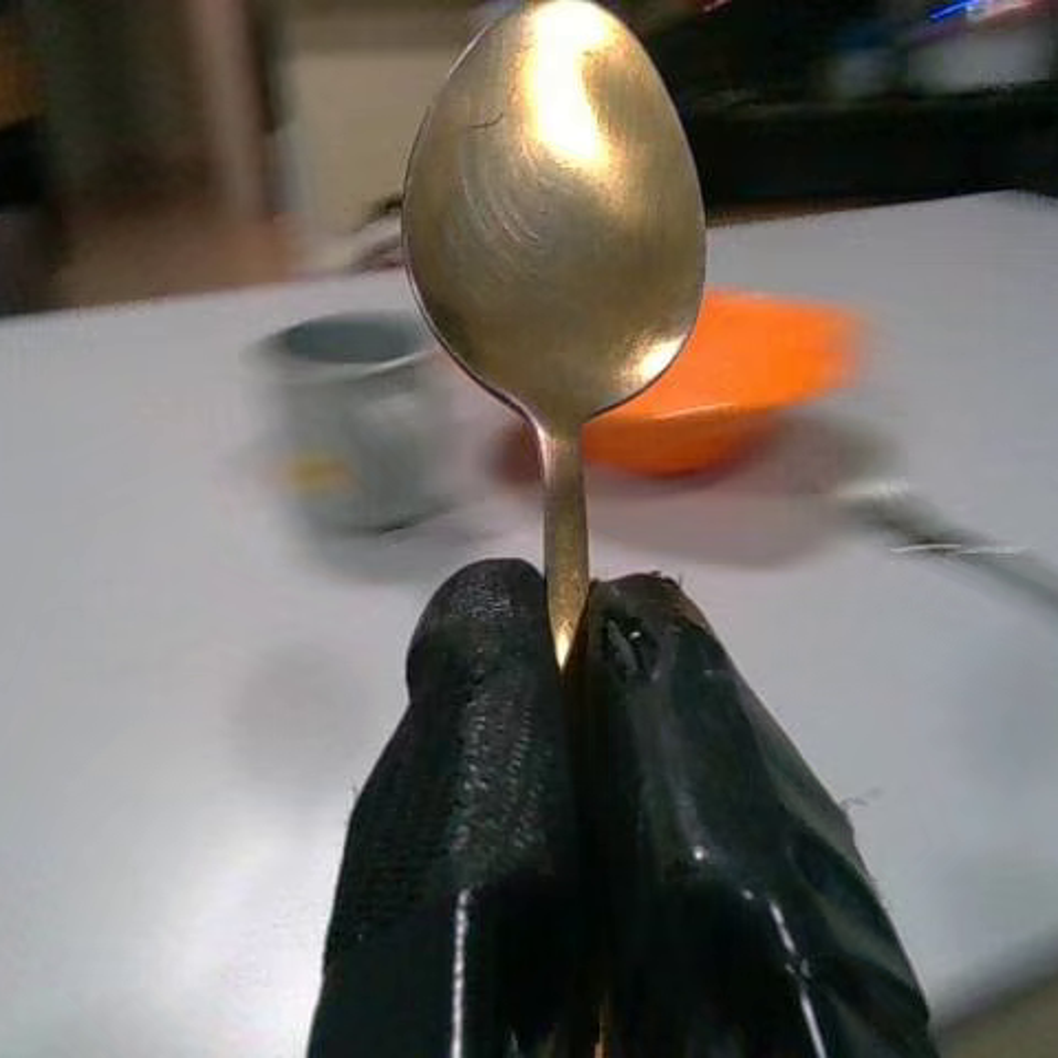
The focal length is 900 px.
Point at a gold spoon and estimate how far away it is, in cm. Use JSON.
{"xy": [552, 245], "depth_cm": 12.0}
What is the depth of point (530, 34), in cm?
12.3
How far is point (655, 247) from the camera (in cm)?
12.1
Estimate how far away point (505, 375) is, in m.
0.120
